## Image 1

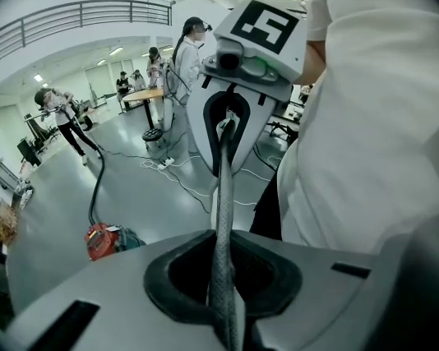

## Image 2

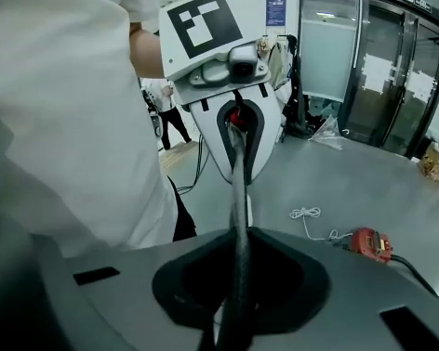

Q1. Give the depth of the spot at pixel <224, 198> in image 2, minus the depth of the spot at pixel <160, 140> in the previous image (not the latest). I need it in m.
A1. -0.61m

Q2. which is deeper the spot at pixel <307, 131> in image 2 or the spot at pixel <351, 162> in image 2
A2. the spot at pixel <307, 131> in image 2

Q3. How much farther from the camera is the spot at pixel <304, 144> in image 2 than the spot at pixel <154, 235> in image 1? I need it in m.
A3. 0.92m

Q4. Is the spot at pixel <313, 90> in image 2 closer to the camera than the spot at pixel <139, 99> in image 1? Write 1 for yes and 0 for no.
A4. 0

